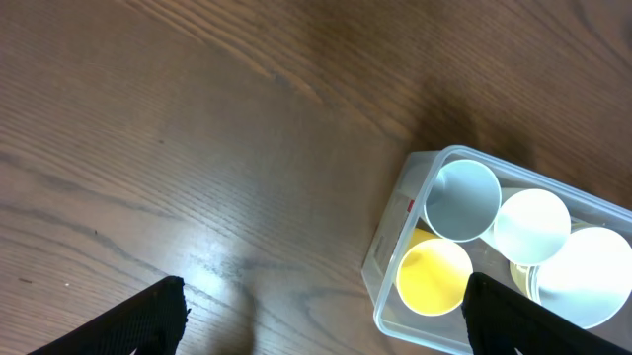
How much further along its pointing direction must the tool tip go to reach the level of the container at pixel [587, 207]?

Roughly 202 millimetres.

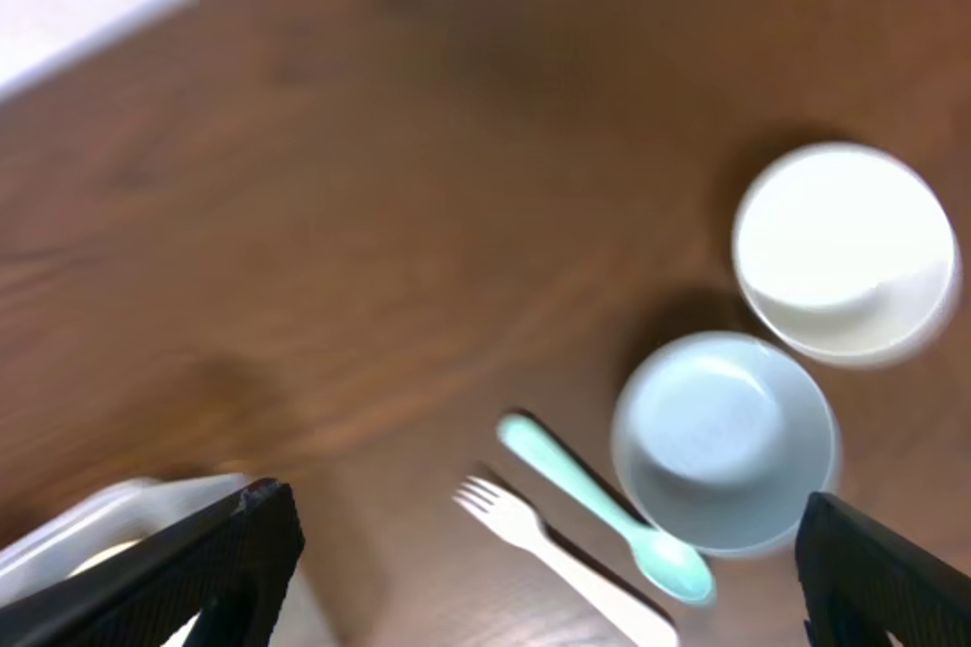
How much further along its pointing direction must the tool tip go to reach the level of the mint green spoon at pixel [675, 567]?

Roughly 188 millimetres.

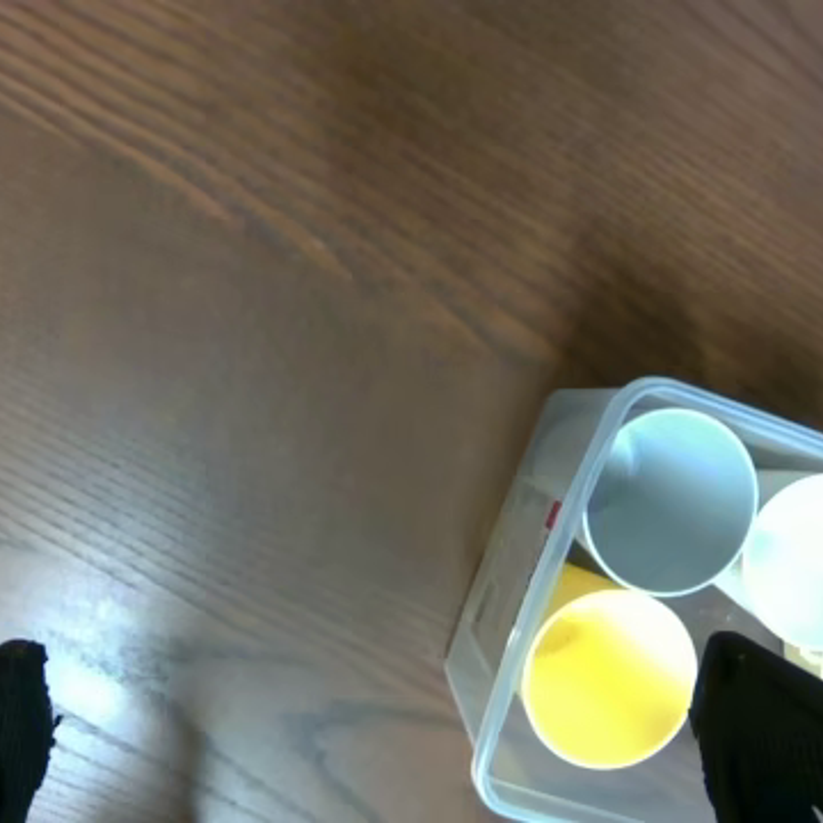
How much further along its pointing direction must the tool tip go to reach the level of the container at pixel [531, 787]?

Roughly 143 millimetres.

